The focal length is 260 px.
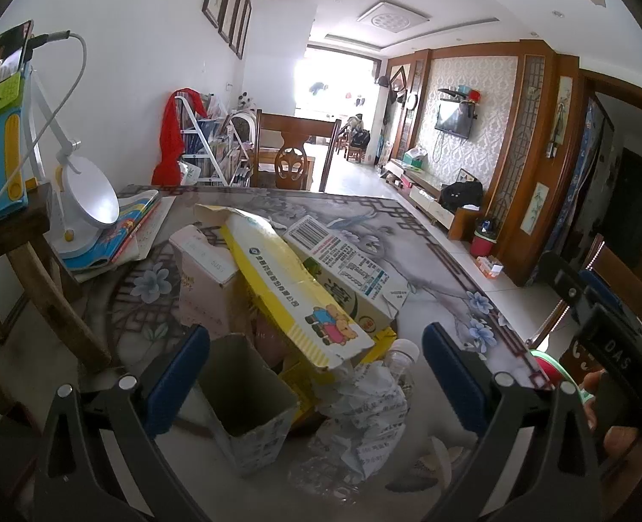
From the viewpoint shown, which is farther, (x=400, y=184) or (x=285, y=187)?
(x=400, y=184)

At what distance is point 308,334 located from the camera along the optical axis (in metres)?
0.117

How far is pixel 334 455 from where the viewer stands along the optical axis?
0.480 feet

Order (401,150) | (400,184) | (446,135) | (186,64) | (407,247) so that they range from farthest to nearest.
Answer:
(401,150), (400,184), (446,135), (186,64), (407,247)

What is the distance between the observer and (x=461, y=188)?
248.8 cm

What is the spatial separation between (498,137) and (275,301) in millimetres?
3134

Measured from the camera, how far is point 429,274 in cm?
50.1

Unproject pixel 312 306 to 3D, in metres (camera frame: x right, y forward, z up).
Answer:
(-0.004, 0.131, -0.023)

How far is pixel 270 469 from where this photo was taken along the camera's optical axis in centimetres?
18.1

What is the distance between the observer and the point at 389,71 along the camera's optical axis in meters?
4.290

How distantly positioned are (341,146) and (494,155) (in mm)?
3308

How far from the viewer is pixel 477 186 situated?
2451 millimetres

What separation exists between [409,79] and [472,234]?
3130mm

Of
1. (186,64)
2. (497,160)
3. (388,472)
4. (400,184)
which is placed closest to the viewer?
(388,472)

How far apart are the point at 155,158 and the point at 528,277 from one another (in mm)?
3044

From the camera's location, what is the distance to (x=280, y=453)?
196 mm

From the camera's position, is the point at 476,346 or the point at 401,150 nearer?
the point at 476,346

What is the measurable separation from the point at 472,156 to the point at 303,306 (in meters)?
3.338

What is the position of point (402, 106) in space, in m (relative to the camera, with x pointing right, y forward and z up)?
(1.491, 3.997, 2.766)

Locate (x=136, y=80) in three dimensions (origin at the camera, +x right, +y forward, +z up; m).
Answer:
(-0.608, 0.546, 0.589)

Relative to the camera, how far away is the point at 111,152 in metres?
0.542

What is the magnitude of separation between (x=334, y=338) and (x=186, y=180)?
113.5 centimetres

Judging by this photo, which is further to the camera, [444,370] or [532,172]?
[532,172]
